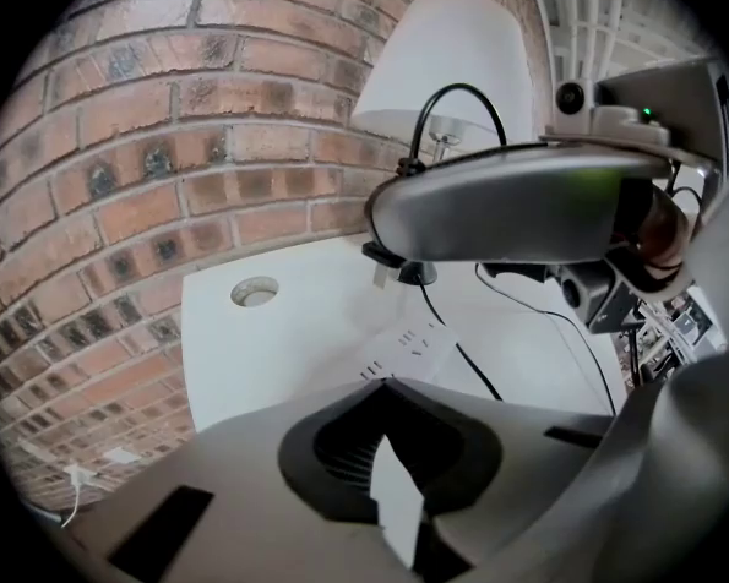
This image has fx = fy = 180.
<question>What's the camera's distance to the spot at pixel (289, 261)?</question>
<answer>10.7 inches.</answer>
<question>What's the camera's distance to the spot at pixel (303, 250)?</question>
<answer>12.0 inches.</answer>
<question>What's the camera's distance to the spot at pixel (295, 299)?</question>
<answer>8.3 inches.</answer>
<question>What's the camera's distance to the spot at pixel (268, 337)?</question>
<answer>6.5 inches.</answer>
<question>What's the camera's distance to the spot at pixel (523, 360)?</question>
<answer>6.6 inches.</answer>
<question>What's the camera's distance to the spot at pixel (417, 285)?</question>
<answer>10.3 inches.</answer>
